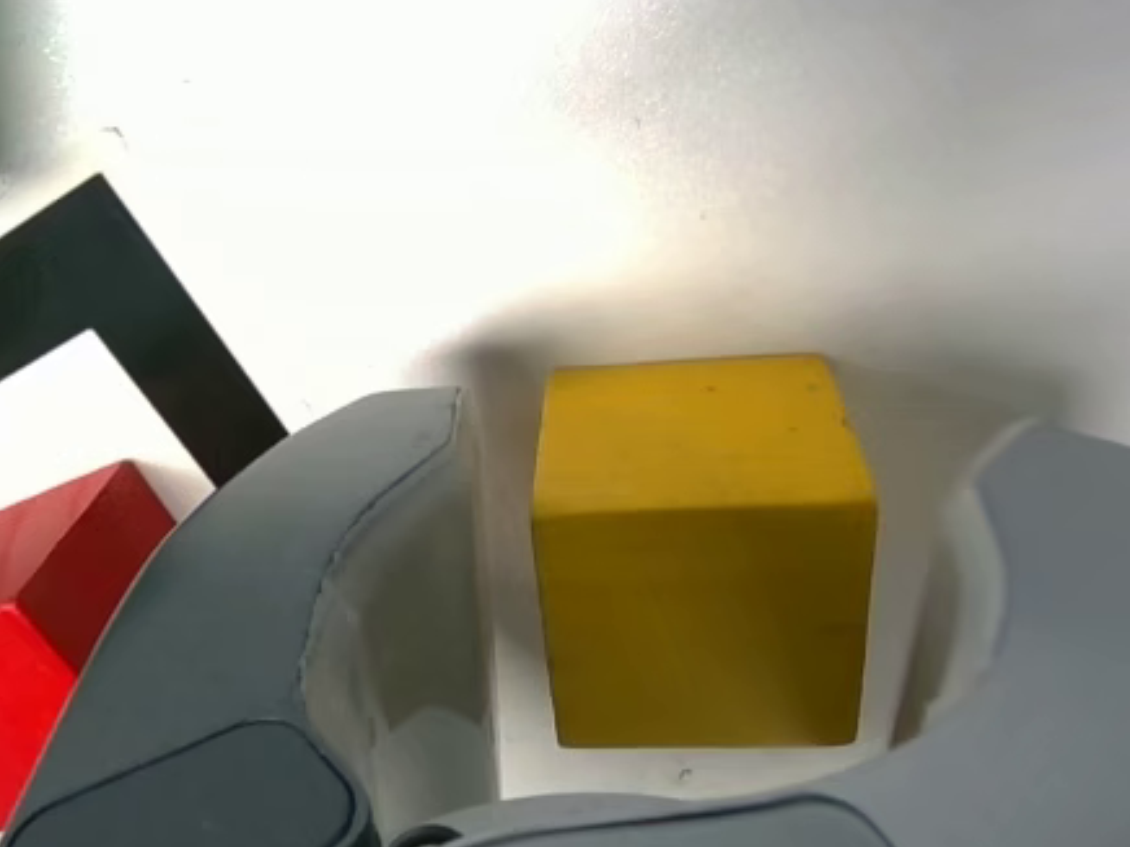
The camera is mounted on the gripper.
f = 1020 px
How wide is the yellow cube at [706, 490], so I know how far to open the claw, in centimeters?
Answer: Side to side, the width of the yellow cube at [706, 490] is about 4 centimeters.
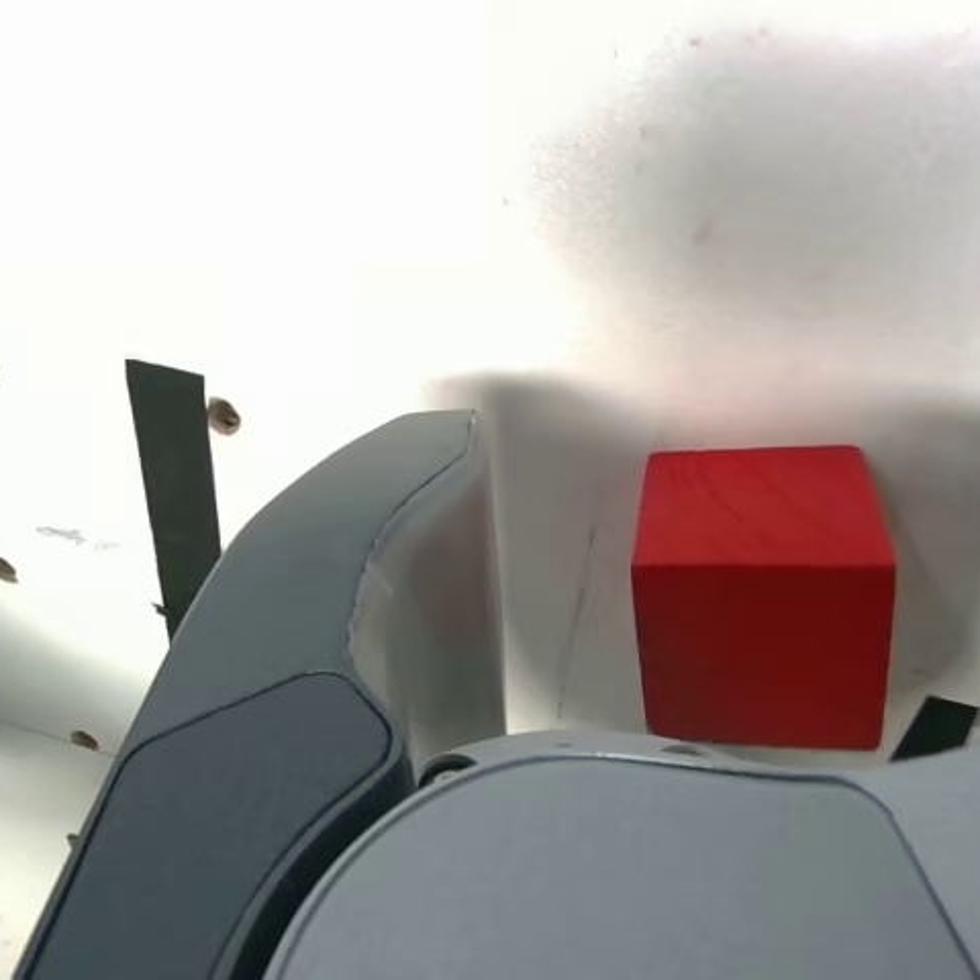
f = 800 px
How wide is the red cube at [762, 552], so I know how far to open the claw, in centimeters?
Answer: Side to side, the width of the red cube at [762, 552] is about 4 centimeters.
